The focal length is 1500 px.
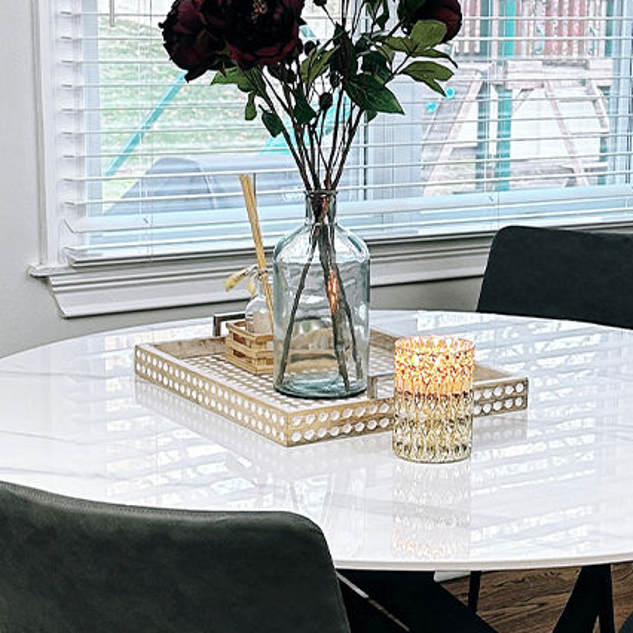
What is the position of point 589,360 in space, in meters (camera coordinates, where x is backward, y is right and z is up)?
(-2.35, 0.43, -0.07)

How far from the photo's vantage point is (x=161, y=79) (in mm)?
2966

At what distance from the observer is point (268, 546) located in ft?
4.18

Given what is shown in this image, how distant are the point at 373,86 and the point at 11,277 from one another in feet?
3.87

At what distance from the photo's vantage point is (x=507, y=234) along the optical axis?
10.0ft

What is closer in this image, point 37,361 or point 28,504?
point 28,504

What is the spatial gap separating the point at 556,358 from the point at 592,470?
0.59m

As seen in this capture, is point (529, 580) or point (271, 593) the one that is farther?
point (529, 580)

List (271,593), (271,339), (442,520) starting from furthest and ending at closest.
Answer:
(271,339) → (442,520) → (271,593)

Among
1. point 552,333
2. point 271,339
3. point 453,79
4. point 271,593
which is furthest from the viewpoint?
point 453,79

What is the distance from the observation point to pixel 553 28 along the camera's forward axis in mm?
3450

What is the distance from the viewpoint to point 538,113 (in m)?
3.46

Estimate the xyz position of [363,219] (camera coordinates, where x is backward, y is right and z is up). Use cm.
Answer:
(-323, 10, 21)

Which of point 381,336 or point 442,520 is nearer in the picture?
point 442,520

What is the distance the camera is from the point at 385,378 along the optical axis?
6.90 feet

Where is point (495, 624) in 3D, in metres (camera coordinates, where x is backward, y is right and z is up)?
(-3.16, 0.38, -0.66)

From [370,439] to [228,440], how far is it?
0.18m

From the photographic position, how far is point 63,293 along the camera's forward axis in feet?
9.51

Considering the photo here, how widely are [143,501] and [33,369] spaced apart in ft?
2.21

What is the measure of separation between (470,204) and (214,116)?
2.11 feet

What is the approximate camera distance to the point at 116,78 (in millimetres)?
2915

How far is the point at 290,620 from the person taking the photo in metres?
1.32

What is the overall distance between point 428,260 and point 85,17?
3.07 feet
